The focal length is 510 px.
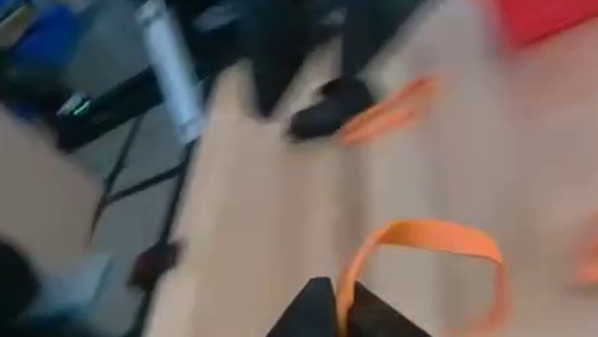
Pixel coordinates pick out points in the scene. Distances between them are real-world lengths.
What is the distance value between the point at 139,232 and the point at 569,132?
6.807ft

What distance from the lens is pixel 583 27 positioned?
1.083 feet

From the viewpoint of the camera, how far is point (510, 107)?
1.042ft

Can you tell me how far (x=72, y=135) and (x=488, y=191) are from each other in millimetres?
592

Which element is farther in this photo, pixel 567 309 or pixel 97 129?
pixel 97 129

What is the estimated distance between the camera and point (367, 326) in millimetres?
80

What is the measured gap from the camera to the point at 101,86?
2.265 ft

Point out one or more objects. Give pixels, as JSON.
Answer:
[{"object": "orange band", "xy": [426, 266]}]

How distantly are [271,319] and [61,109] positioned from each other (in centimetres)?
50.9

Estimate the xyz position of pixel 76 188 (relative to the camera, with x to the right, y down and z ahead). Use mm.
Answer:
(-1152, 108, 2591)

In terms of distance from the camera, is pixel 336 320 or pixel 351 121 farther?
pixel 351 121

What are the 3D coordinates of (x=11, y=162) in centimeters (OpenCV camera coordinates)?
(-138.6, -2.8, 240.9)

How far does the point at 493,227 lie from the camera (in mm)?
268

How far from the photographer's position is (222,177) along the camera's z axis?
448 mm

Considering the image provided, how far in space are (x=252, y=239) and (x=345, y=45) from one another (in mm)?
235

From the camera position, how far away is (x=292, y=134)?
0.419 meters

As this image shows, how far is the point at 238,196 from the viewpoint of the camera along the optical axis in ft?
1.365

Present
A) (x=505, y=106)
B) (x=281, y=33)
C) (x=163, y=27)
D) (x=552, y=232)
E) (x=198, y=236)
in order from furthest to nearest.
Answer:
(x=163, y=27)
(x=198, y=236)
(x=505, y=106)
(x=552, y=232)
(x=281, y=33)
